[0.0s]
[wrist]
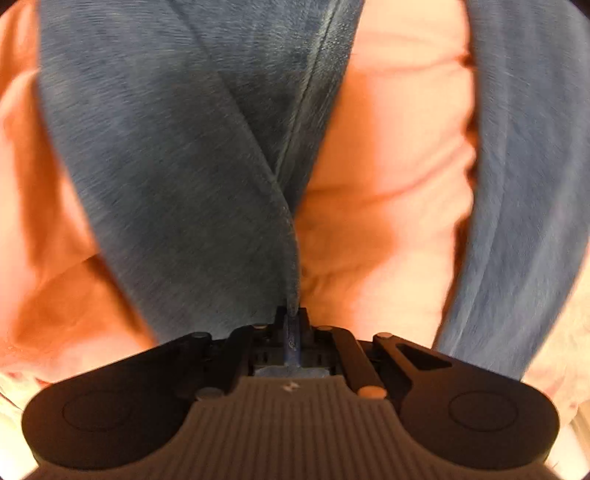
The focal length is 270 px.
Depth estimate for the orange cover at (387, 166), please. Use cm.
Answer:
11.6
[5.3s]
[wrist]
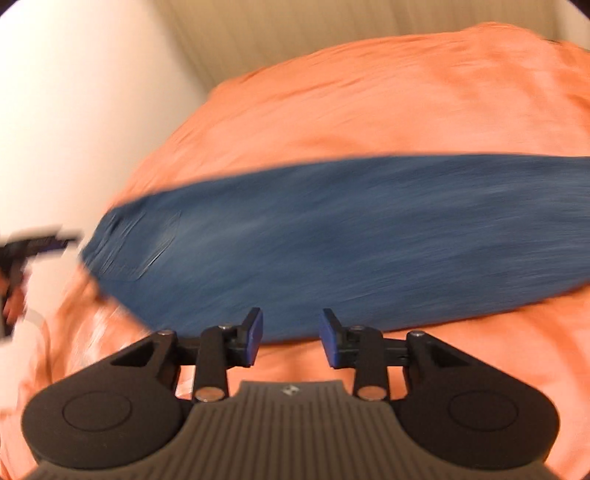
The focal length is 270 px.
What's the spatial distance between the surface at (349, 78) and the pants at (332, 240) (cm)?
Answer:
50.7
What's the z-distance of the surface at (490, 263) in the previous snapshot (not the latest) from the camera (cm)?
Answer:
14.8
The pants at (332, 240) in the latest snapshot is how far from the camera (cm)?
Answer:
29.3
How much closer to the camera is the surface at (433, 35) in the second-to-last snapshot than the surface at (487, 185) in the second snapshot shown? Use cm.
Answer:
16.5
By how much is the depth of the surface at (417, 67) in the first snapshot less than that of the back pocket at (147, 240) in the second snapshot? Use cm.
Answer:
31.6
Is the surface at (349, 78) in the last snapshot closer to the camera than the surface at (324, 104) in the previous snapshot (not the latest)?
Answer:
No.
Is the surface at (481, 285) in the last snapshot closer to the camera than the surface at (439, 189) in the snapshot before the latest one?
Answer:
No.
